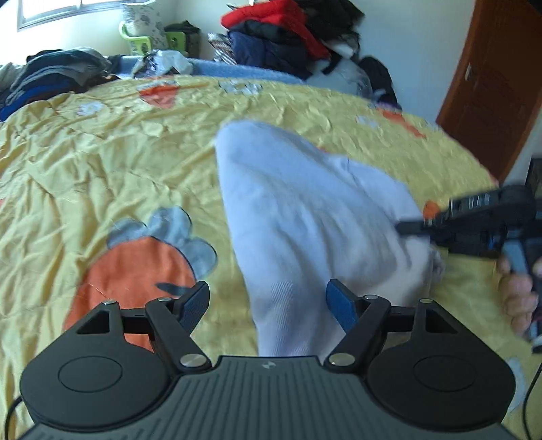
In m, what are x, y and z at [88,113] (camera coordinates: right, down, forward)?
(-0.323, -0.201, 0.336)

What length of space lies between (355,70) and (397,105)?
42.9 centimetres

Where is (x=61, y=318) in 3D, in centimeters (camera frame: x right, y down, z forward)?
(-14.6, 6.6, 12.4)

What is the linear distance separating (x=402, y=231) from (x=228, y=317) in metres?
0.170

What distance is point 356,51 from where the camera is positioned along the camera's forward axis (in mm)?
1461

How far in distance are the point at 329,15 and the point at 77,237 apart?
1.809 metres

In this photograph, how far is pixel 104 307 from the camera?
82mm

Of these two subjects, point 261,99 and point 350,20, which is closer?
point 261,99

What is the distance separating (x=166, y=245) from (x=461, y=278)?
0.975 feet

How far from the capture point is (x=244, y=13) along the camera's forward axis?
114.2 centimetres

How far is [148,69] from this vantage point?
0.569 m

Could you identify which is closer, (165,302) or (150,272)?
(165,302)

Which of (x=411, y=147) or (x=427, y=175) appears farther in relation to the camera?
(x=411, y=147)

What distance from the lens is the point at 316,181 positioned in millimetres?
222

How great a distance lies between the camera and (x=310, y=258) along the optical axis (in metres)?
0.171

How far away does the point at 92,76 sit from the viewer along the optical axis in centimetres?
44.3

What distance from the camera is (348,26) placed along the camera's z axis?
1283 millimetres

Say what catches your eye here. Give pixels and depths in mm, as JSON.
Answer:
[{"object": "yellow carrot-print quilt", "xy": [101, 162], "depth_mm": 239}]
